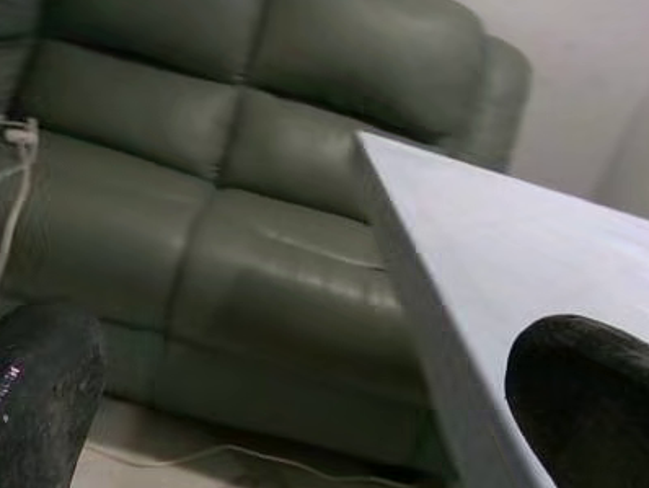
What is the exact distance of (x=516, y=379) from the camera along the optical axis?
103mm

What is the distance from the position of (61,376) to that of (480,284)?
406mm

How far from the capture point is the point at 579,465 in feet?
0.282

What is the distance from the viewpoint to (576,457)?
0.087 m

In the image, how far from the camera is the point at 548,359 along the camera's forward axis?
0.095 metres

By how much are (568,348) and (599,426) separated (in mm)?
12

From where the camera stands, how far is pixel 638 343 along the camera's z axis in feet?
0.283

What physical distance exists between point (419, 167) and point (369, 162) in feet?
0.237

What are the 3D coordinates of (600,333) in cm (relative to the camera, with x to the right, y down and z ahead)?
(3.6, 1.2, 9.0)

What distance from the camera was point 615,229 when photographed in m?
0.796

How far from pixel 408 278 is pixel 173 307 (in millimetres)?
621

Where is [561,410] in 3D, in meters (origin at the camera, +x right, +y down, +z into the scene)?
(0.032, 0.023, 0.091)

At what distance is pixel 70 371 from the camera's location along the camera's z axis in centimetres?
7.9

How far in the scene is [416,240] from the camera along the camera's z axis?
1.665 ft

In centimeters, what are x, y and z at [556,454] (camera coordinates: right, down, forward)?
(3.2, 2.9, 9.2)

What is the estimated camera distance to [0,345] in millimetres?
74
